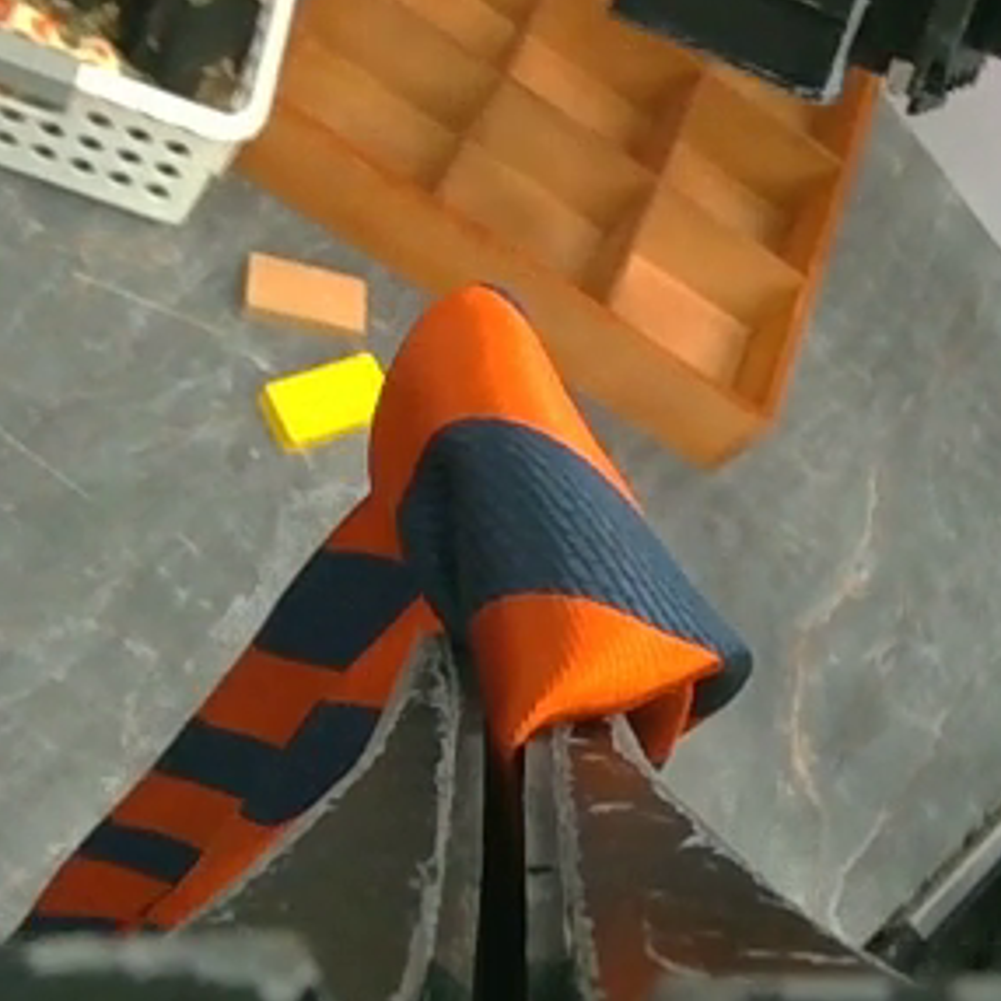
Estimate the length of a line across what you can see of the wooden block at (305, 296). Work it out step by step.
True size: about 4.7 cm
Opposite edges: (247, 283), (364, 309)
Size in pixels = sqrt((364 - 247)^2 + (309 - 283)^2) = 120 px
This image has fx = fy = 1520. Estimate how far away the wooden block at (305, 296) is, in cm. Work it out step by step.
Distance from the camera = focal length * true size / size in pixels = 1520 * 4.7 / 120 = 59.5 cm
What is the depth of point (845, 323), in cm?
76.5
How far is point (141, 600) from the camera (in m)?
0.54
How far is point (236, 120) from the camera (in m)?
0.54
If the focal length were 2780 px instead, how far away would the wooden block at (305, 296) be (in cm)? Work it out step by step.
Distance from the camera = focal length * true size / size in pixels = 2780 * 4.7 / 120 = 108.9 cm
